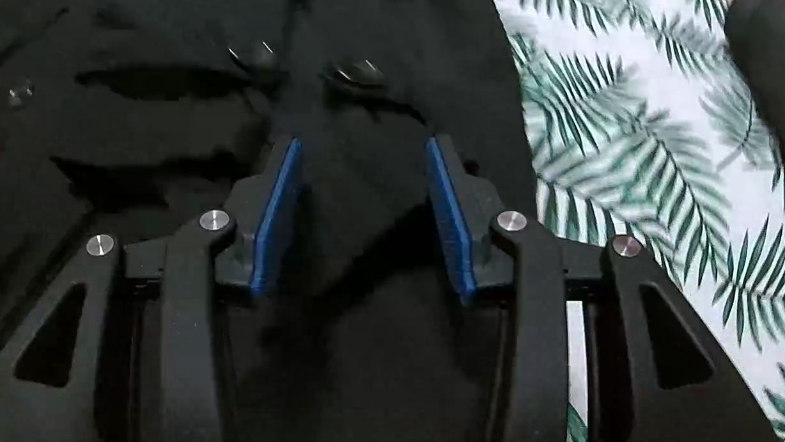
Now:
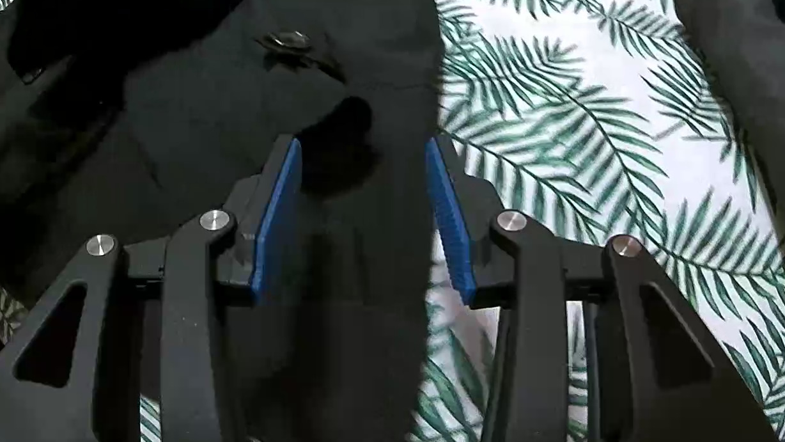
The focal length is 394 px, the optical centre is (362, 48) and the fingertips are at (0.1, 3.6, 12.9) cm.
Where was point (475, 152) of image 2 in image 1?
[561, 194]
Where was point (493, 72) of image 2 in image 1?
[565, 98]
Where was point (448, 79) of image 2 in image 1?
[525, 107]
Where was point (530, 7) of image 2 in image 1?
[588, 21]
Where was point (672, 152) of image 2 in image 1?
[733, 183]
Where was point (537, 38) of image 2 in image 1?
[600, 57]
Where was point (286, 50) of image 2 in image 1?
[354, 81]
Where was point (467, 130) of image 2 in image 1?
[553, 168]
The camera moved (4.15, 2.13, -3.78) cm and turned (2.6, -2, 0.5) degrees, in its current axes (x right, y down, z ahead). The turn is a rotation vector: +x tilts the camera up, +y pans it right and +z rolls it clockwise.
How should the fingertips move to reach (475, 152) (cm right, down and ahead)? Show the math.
In image 1: (561, 194)
Lens distortion: too large to triangulate
Depth by eye ≈ 18.5 cm
Right of the camera ≈ 5.6 cm
Down from the camera ≈ 5.2 cm
Offset = (right, down, depth) - fingertips = (5.6, 5.2, 18.5) - (0.1, 3.6, 12.9) = (5.5, 1.6, 5.6) cm
Is that point where the fingertips would close? no
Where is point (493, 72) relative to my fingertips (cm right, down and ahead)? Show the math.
In image 1: (565, 98)
Lens distortion: too large to triangulate
Depth by eye ≈ 23.3 cm
Right of the camera ≈ 8.1 cm
Down from the camera ≈ 1.5 cm
Offset = (right, down, depth) - fingertips = (8.1, 1.5, 23.3) - (0.1, 3.6, 12.9) = (8.0, -2.1, 10.4) cm
Is that point where the fingertips would close? no
